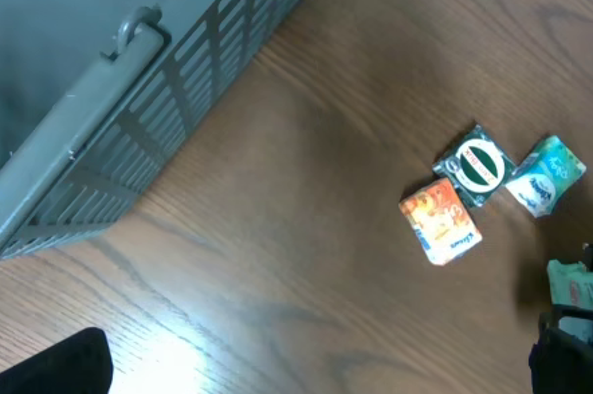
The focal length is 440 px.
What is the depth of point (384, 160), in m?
0.460
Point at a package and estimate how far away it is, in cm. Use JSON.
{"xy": [435, 212], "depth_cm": 42.8}
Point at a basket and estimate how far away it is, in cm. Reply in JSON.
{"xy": [109, 103], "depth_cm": 18.0}
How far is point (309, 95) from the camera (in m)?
0.456
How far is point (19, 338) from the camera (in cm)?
38.8
